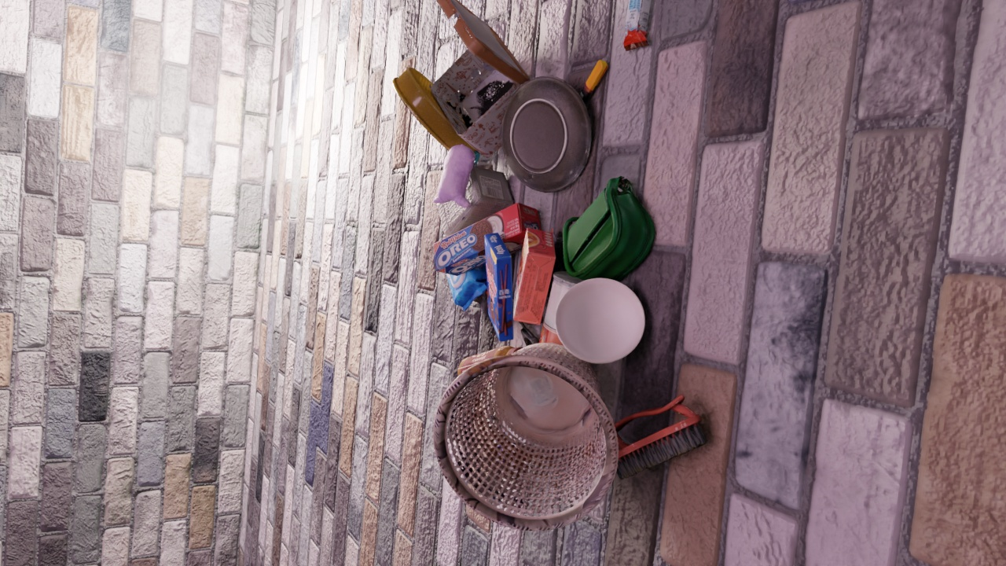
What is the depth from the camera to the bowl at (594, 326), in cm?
98.1
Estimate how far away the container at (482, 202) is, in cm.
128.5
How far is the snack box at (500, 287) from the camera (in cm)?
116.1
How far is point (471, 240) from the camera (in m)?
1.202
